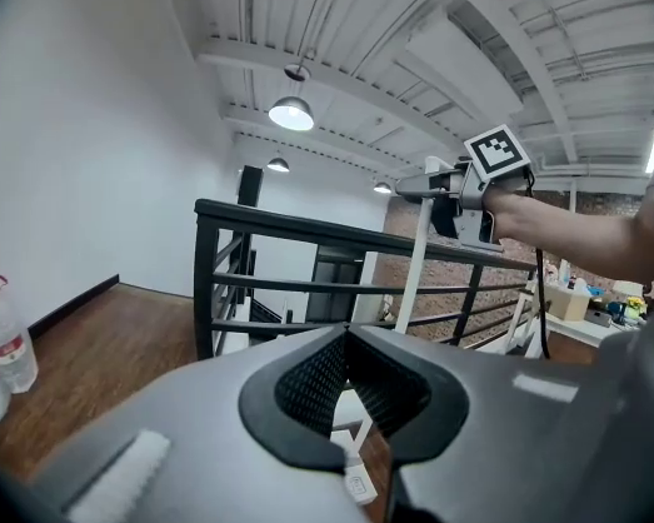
I'm trying to figure out if the point at (311, 148) or the point at (261, 91) is closer to the camera. Which?

the point at (261, 91)

So how far away from us is the point at (352, 159) in this picture, in m?

around 5.38 meters

What's the camera-distance offset of the point at (305, 205) beyond the point at (295, 329), in m?

around 5.09 meters

Report the point-to-point distance between the point at (352, 159) and the point at (259, 269). Answer in m.

around 4.56 meters

